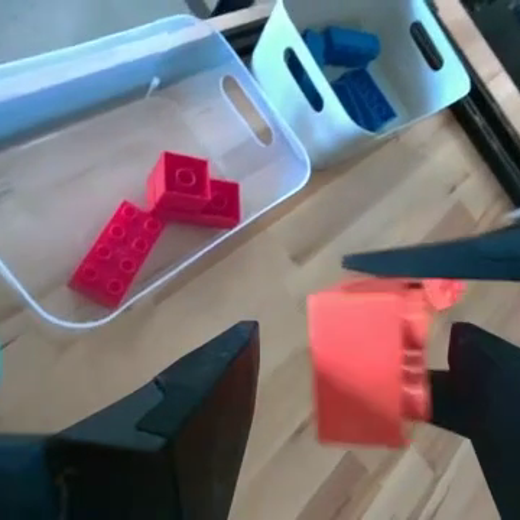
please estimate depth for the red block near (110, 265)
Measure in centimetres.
29.0 centimetres or so.
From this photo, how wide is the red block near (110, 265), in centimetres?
Looks like 2.9 centimetres.
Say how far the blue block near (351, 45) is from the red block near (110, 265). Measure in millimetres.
That's roughly 318 millimetres.
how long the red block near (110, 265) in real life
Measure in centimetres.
6.4 centimetres.
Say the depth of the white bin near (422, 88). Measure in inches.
It's about 19.7 inches away.
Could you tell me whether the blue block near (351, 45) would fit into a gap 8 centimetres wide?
Yes
